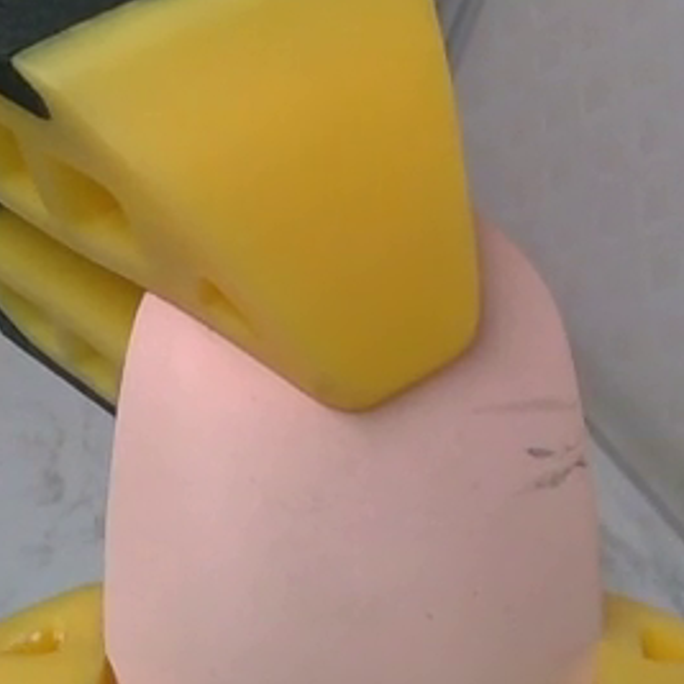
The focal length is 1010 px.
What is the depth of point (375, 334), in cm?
8.0
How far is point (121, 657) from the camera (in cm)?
7.7
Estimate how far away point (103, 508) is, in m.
0.538
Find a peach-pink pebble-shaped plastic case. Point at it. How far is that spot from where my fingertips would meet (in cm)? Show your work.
Where the fingertips would meet: at (345, 645), depth ≈ 9.3 cm
Peach-pink pebble-shaped plastic case: at (354, 600), depth ≈ 7.8 cm
Forward = object depth - fingertip depth = 7.8 - 9.3 = -1.5 cm
Right of the fingertips ≈ 0.1 cm
Down from the fingertips ≈ -0.9 cm
Straight-line distance = sqrt(forward^2 + right^2 + down^2) = sqrt((-1.5)^2 + 0.1^2 + (-0.9)^2) = 1.8 cm
